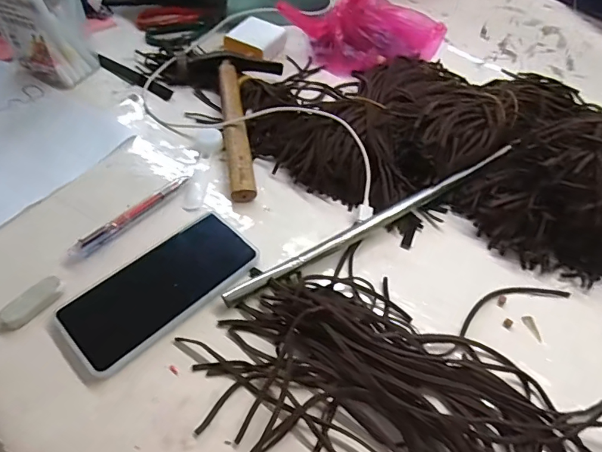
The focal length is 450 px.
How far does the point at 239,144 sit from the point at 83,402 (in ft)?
0.956

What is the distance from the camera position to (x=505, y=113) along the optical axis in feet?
1.598

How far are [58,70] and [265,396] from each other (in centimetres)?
47.7

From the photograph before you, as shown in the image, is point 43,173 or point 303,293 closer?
point 303,293

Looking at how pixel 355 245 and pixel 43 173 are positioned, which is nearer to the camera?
pixel 355 245

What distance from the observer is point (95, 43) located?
0.600 metres

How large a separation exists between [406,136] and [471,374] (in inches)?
9.57

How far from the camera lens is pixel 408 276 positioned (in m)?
0.412

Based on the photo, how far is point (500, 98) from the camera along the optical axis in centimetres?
48.0

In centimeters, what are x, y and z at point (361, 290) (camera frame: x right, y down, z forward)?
(5.4, 5.7, 40.0)

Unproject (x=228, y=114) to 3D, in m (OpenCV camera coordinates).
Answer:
(-0.084, -0.130, 0.521)

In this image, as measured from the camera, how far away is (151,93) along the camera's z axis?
1.865 feet

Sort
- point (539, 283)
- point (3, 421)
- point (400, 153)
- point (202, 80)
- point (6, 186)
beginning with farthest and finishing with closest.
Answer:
1. point (202, 80)
2. point (6, 186)
3. point (400, 153)
4. point (539, 283)
5. point (3, 421)

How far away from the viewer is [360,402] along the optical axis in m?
0.332

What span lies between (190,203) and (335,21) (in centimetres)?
32.8

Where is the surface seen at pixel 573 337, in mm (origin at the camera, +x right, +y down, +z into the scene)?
(231, 95, 379)

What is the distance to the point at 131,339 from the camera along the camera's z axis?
1.151 ft

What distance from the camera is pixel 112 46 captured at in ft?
2.063

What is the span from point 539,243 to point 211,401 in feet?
1.046

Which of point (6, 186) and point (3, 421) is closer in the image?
point (3, 421)

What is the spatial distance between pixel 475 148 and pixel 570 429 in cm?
26.5

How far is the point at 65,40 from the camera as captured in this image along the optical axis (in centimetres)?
54.5

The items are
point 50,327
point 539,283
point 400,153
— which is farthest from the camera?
point 400,153
